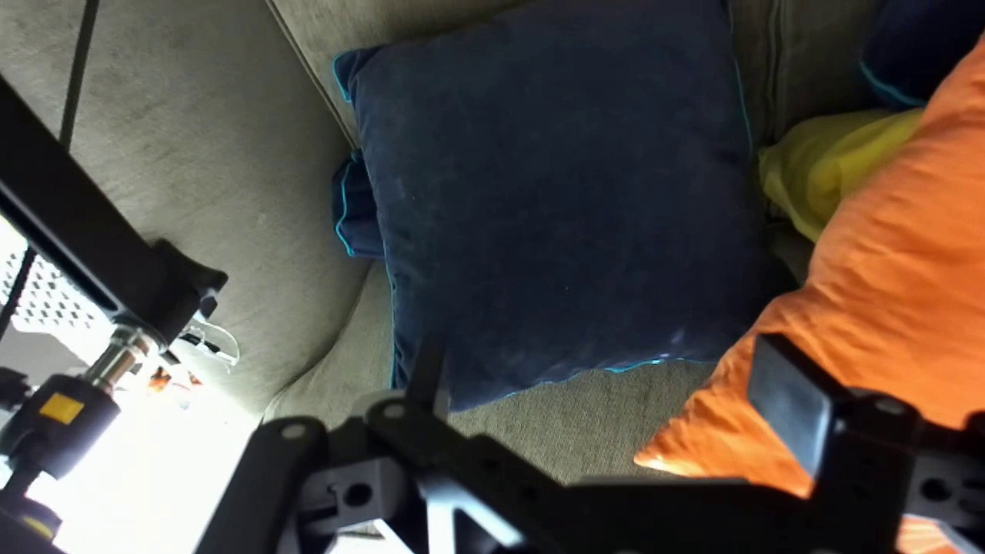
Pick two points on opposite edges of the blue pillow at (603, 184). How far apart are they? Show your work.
Physical size ~ 36.6 cm
Edge pixels: (380, 228), (748, 157)
Size in the image = sqrt((748 - 380)**2 + (228 - 157)**2) = 375 px
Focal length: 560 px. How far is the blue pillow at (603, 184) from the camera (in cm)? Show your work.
Depth = focal length * physical size / size in the image = 560 * 36.6 / 375 = 54.7 cm
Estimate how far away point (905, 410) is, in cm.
11.5
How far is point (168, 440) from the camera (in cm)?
107.8
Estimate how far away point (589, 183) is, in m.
0.49
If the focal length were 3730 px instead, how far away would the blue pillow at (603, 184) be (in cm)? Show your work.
Depth = focal length * physical size / size in the image = 3730 * 36.6 / 375 = 364.0 cm
